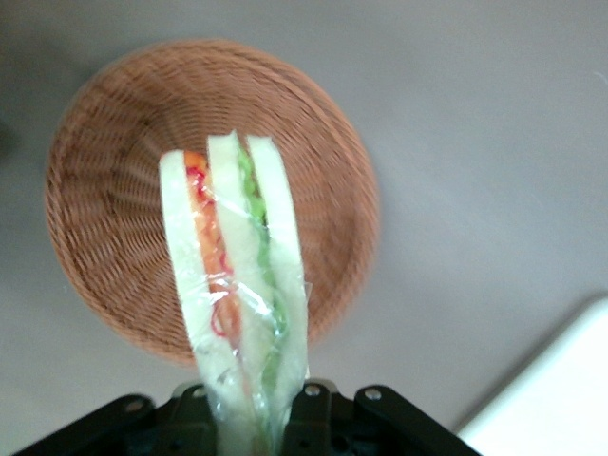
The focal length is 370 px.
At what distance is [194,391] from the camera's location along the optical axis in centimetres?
12.4

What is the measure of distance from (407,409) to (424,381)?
1.147 ft

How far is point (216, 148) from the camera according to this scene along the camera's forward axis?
123mm

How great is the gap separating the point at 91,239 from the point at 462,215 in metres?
0.36

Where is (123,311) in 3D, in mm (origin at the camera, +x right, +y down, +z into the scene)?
(-173, 74, 346)

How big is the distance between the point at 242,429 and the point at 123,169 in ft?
1.00

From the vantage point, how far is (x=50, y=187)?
0.32 m

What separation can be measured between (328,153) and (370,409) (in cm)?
25.7

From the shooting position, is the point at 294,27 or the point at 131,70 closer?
the point at 131,70

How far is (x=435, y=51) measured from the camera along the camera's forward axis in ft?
1.11

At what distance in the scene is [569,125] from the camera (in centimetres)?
35.4

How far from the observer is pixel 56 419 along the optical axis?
430mm

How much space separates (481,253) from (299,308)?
32.3 centimetres

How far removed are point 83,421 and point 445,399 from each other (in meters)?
0.42

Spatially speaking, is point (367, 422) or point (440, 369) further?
point (440, 369)

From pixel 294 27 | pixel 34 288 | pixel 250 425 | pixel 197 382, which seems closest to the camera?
pixel 250 425

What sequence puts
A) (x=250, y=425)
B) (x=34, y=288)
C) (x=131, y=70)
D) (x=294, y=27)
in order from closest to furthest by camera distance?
(x=250, y=425) < (x=131, y=70) < (x=294, y=27) < (x=34, y=288)

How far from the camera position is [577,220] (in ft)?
1.23

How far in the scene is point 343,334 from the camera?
40.5cm

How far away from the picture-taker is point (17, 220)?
1.224ft

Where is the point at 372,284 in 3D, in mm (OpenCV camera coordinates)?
(70, 55, 392)

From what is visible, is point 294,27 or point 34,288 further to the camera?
point 34,288

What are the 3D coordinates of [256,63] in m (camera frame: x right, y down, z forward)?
(-0.041, -0.139, 0.299)
